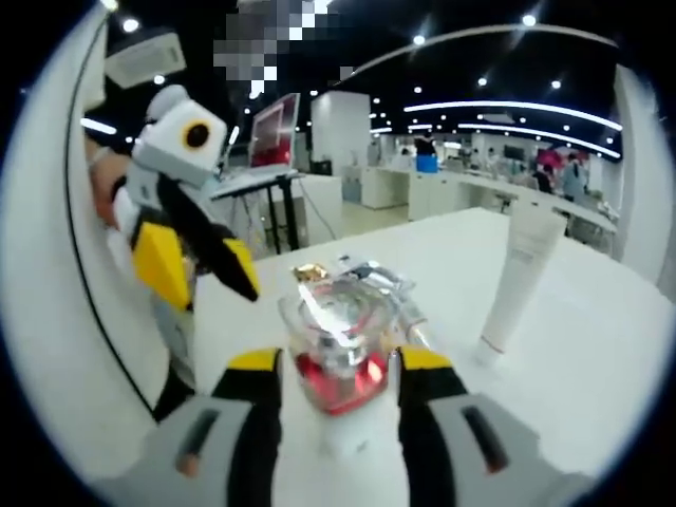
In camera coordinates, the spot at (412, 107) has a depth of 457.4 cm.
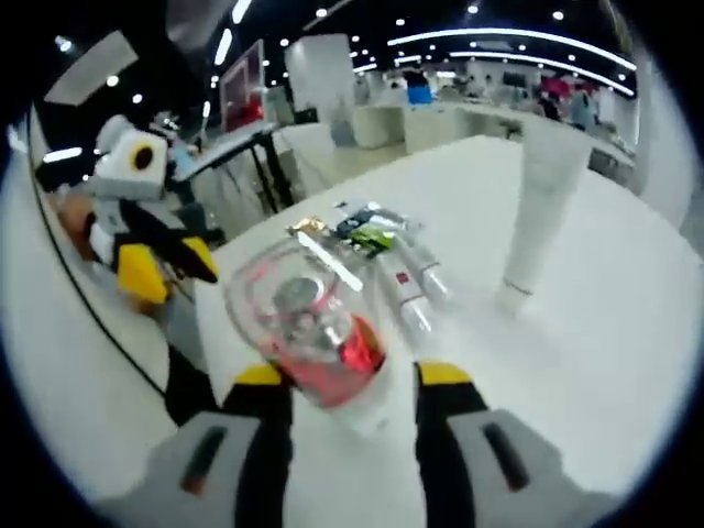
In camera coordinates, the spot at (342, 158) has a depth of 326.8 cm.
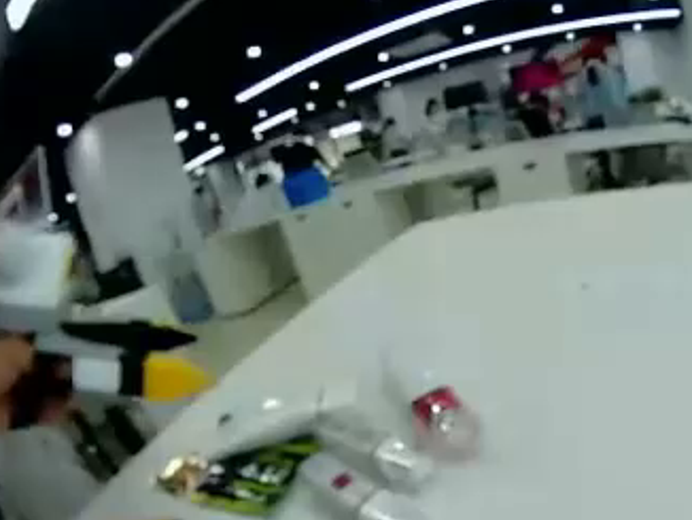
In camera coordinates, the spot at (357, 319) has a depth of 65.2 cm.
